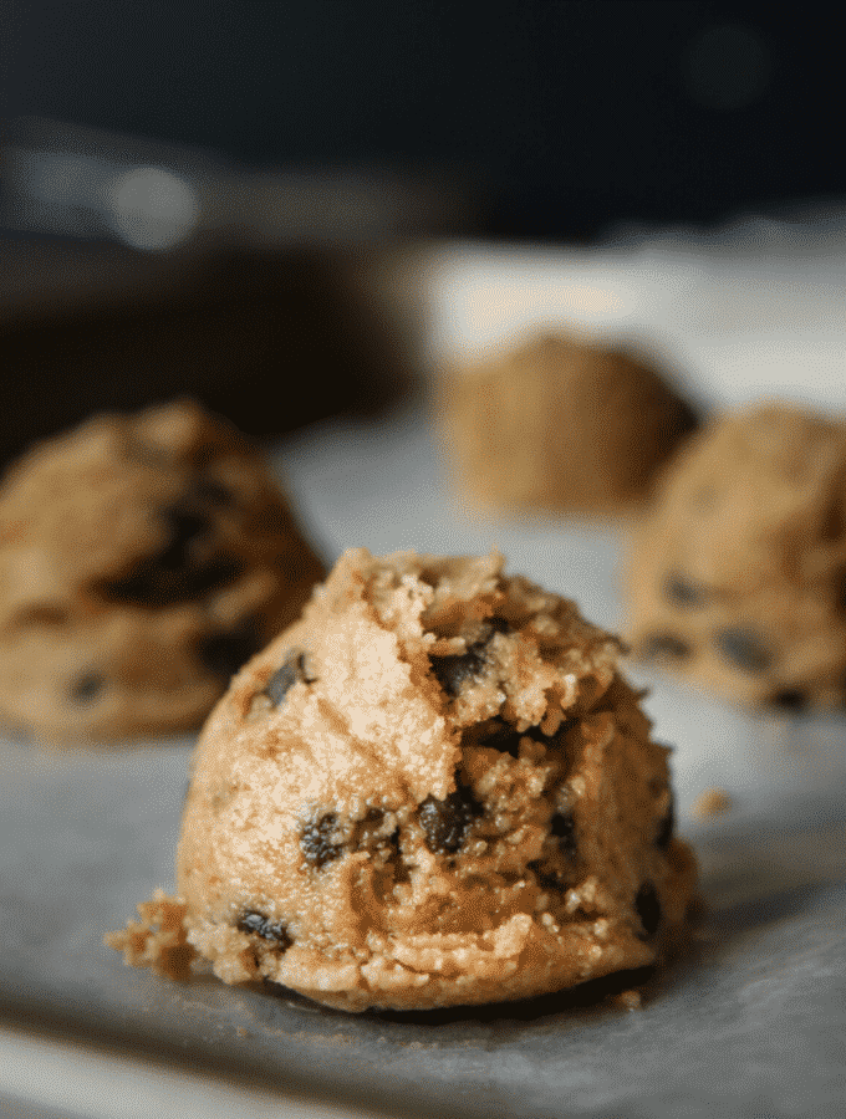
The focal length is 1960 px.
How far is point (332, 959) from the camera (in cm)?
17.8
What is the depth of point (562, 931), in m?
0.179
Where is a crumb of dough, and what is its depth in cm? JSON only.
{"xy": [157, 938], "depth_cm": 18.5}
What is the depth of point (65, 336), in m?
0.343
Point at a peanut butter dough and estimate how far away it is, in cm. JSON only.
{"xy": [427, 797], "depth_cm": 17.9}
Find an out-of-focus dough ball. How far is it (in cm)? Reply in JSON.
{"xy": [559, 428], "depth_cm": 33.3}
